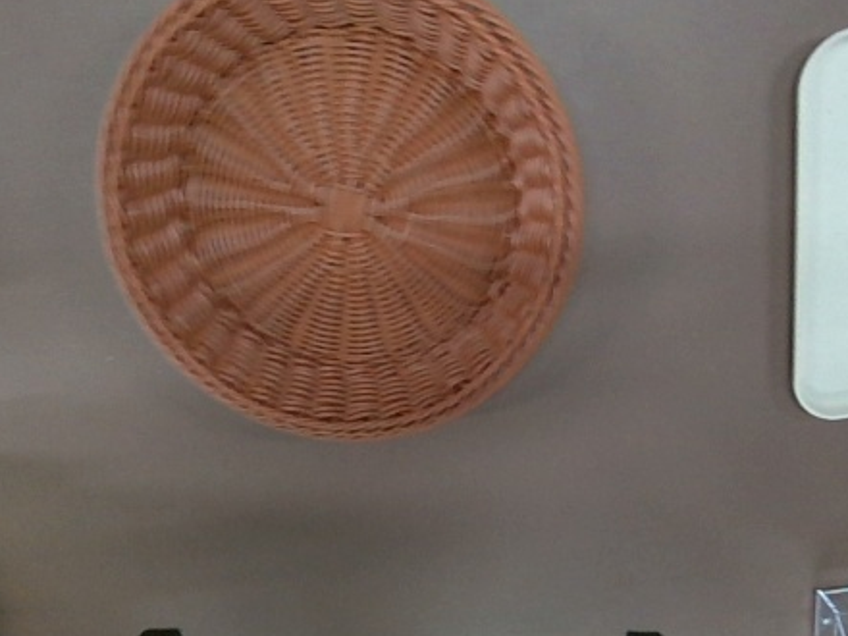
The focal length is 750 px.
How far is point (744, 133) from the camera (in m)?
0.490
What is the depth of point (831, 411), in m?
0.558
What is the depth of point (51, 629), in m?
0.624
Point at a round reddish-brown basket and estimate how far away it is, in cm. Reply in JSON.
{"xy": [342, 166], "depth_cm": 48.1}
